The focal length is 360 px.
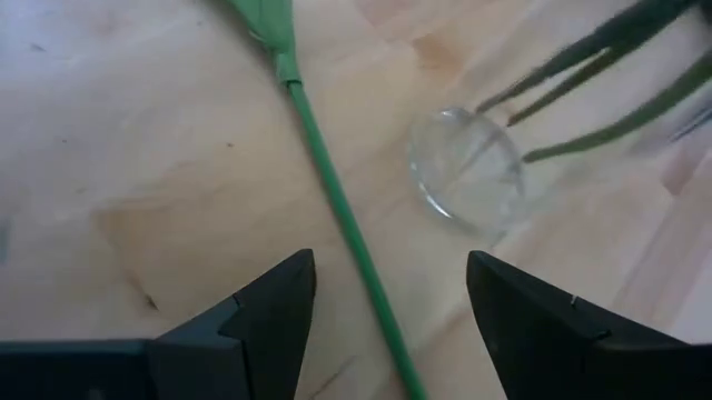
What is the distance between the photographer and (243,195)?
116mm

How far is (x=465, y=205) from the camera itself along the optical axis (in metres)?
0.138

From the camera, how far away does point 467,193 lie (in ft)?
0.458

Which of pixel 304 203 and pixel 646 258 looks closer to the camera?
pixel 304 203

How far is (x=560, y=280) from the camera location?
0.458ft

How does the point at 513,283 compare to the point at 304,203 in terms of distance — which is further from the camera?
the point at 304,203

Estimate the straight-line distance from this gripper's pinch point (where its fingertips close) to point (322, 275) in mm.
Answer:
23

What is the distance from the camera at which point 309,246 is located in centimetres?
11.7

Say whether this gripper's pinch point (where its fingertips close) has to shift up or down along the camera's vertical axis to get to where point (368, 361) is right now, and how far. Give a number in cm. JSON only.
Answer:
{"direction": "down", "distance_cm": 3.0}

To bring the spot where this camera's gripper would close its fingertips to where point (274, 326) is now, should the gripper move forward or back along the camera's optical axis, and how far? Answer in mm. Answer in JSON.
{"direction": "back", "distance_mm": 39}

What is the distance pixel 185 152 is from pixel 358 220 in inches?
2.37

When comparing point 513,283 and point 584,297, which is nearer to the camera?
point 513,283

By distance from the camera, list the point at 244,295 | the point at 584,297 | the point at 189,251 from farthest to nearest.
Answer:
the point at 584,297, the point at 189,251, the point at 244,295

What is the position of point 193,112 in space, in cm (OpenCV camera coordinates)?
(-5.5, -3.0, 11.9)

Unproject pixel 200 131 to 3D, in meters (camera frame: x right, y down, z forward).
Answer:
(-0.052, -0.024, 0.118)

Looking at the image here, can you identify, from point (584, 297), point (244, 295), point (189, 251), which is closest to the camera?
point (244, 295)

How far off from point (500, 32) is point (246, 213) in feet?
0.498

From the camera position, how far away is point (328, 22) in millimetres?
146

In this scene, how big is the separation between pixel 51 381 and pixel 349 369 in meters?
0.086

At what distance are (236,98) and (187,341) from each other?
9.2cm

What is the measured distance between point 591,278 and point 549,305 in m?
0.095

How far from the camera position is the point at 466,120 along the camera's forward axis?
15.2cm

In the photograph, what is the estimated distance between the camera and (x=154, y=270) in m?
0.102

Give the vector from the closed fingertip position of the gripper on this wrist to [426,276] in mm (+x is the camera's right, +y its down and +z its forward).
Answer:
(13, 6, 15)

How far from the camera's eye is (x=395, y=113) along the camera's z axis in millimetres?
142

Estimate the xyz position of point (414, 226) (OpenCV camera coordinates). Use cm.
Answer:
(2.0, 0.8, 12.9)

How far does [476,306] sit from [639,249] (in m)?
0.111
